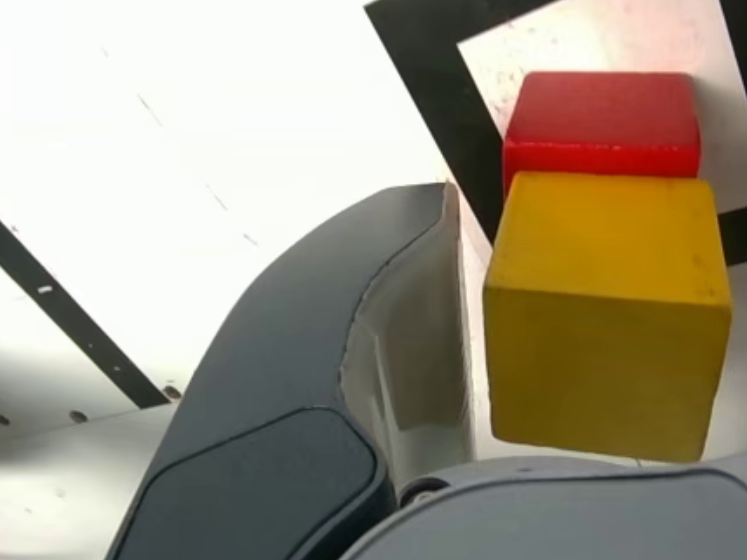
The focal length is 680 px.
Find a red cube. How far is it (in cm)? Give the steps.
Position in the image: (605, 122)
Opposite edges: (506, 133), (697, 118)
Size in pixels = √((697 − 506)² + (133 − 118)²) = 192 px
Actual size ≈ 4.1 cm
Depth = focal length × actual size ÷ size in pixels = 680 × 4.1 ÷ 192 = 14.5 cm
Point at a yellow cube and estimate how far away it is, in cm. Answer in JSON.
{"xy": [608, 313], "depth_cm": 11.0}
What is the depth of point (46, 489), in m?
0.368
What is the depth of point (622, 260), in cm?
11.5
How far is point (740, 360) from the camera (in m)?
0.214
